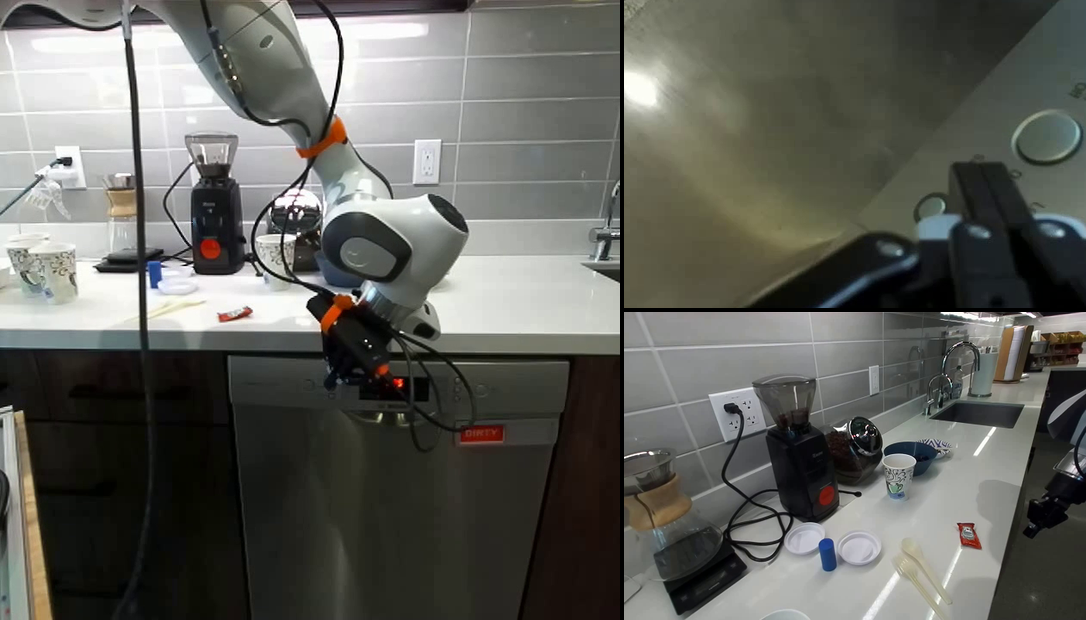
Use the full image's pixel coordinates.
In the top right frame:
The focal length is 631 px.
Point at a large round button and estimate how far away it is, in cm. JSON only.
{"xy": [1047, 137], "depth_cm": 20.6}
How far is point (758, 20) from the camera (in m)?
0.49
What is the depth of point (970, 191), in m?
0.15
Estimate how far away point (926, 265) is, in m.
0.12
